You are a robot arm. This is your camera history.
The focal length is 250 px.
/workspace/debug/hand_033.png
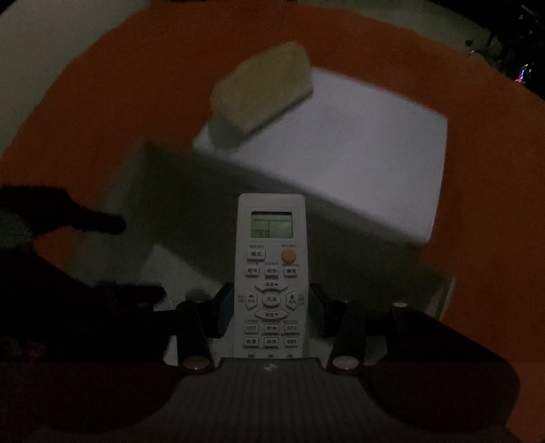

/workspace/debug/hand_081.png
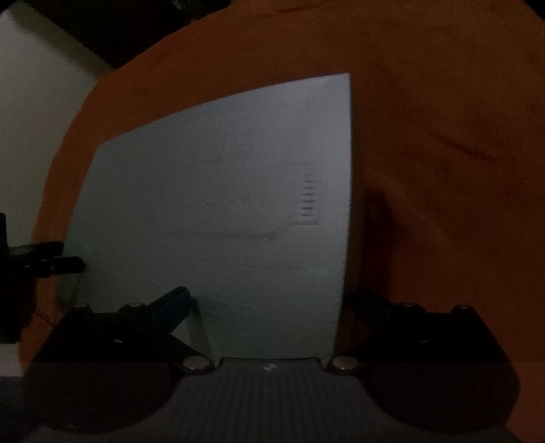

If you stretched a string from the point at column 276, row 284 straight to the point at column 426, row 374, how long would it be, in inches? My estimate is 3.0 inches.
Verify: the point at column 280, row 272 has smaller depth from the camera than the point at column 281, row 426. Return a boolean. false
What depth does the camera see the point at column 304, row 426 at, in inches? About 1.5 inches.
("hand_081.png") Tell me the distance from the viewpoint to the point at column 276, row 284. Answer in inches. The depth is 4.5 inches.
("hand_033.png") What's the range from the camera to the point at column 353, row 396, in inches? It's roughly 1.8 inches from the lens.
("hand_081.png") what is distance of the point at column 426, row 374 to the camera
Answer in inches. It's 1.9 inches away.
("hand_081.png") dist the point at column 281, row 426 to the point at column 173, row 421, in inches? I get 0.8 inches.
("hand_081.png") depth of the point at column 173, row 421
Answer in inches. Its depth is about 1.4 inches.
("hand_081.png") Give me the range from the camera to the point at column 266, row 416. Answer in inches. Looks like 1.6 inches.
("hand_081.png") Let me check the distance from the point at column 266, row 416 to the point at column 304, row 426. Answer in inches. Somewhere around 0.3 inches.
